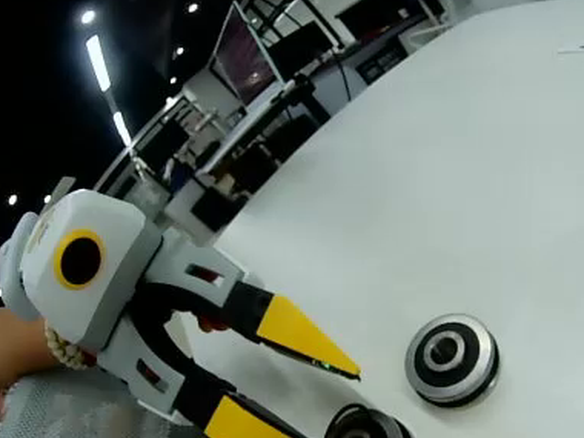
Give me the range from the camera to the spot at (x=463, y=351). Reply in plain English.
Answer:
The spot at (x=463, y=351) appears at a camera distance of 0.109 m.
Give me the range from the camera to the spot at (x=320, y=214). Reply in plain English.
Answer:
The spot at (x=320, y=214) appears at a camera distance of 0.348 m.
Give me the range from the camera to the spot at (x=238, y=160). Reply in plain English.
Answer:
The spot at (x=238, y=160) appears at a camera distance of 3.739 m.
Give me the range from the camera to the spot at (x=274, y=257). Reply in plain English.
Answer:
The spot at (x=274, y=257) appears at a camera distance of 0.352 m.
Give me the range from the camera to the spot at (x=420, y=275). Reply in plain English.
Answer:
The spot at (x=420, y=275) appears at a camera distance of 0.185 m.
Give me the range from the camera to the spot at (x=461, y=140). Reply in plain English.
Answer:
The spot at (x=461, y=140) appears at a camera distance of 0.267 m.
